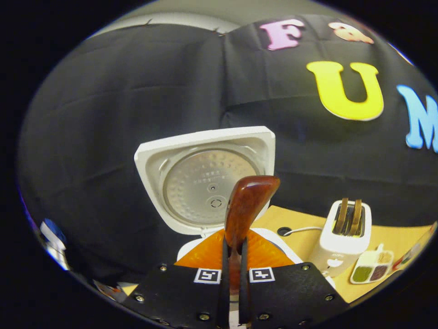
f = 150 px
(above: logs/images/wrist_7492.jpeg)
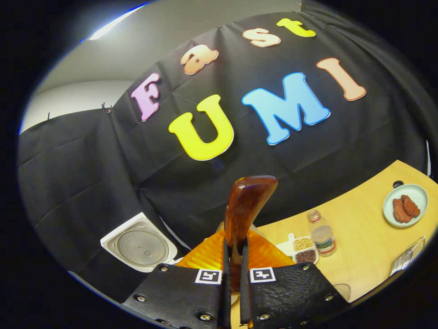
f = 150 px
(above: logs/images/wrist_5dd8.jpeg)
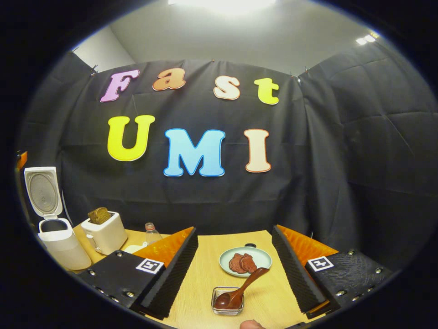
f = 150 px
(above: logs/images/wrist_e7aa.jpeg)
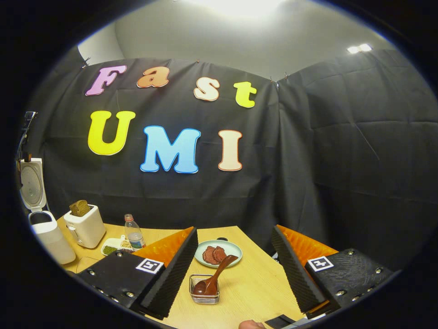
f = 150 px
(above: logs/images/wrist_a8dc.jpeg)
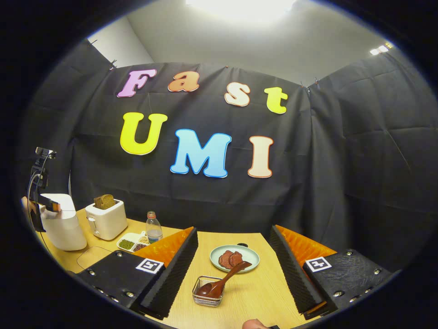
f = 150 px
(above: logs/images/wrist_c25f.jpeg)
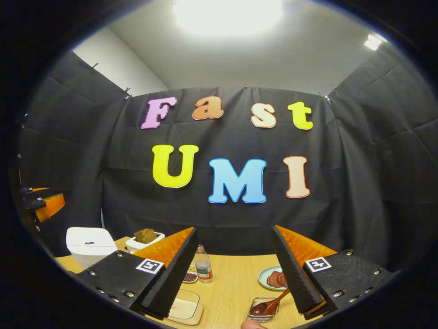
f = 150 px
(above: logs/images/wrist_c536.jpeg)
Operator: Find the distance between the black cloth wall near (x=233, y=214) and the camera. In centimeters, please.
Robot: 80.9 centimeters
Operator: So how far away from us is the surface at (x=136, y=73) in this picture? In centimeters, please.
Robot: 162.5 centimeters
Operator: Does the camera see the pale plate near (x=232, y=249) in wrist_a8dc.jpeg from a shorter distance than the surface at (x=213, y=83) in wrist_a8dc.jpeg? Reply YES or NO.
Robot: YES
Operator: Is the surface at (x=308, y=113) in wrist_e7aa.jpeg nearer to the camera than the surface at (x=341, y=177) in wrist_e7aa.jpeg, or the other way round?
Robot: The surface at (x=341, y=177) in wrist_e7aa.jpeg
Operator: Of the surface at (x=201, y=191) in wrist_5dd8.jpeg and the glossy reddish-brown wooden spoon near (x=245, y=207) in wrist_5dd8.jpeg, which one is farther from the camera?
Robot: The surface at (x=201, y=191) in wrist_5dd8.jpeg
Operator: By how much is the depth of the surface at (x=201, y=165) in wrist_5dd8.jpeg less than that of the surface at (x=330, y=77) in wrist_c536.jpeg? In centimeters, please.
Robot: 62.5 centimeters
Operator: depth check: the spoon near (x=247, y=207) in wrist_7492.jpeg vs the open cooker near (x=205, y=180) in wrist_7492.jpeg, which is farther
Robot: The open cooker
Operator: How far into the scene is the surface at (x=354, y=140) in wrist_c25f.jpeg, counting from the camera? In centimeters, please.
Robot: 56.4 centimeters
